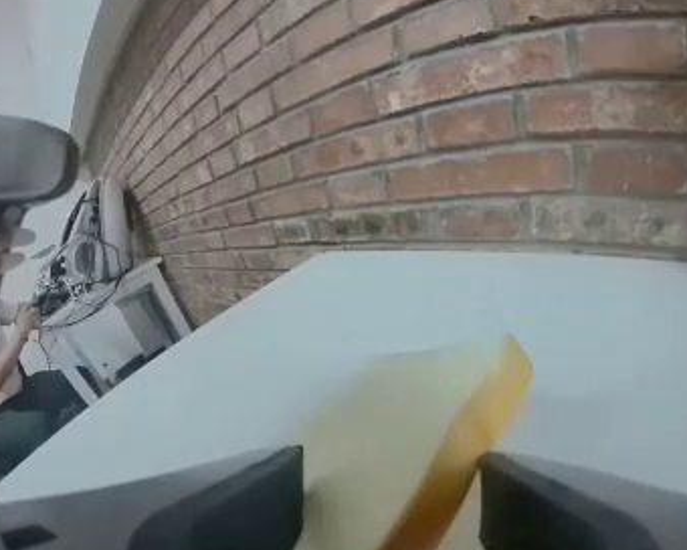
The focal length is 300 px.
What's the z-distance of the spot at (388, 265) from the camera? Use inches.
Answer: Depth: 16.3 inches.
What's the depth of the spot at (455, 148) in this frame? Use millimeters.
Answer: It's about 337 millimeters away.
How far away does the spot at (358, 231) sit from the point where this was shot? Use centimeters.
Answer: Around 49.5 centimeters.
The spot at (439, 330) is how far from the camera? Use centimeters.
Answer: Depth: 25.0 centimeters.
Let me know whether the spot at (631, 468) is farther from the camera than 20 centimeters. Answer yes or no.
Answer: No.
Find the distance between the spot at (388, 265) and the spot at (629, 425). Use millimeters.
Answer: Roughly 333 millimeters in a straight line.
